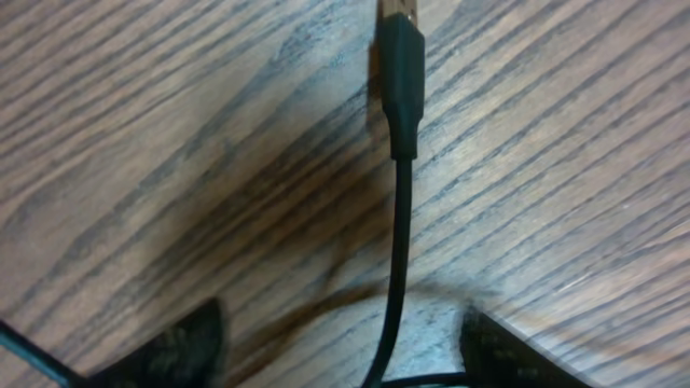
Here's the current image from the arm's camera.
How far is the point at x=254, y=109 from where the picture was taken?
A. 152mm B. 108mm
B
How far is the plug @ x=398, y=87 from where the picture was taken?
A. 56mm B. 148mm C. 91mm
C
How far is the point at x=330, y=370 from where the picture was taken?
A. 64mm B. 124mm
B
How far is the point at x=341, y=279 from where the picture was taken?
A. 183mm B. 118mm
B
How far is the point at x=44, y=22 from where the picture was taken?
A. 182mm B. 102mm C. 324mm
B
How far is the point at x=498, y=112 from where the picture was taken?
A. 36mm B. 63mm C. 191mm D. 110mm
D
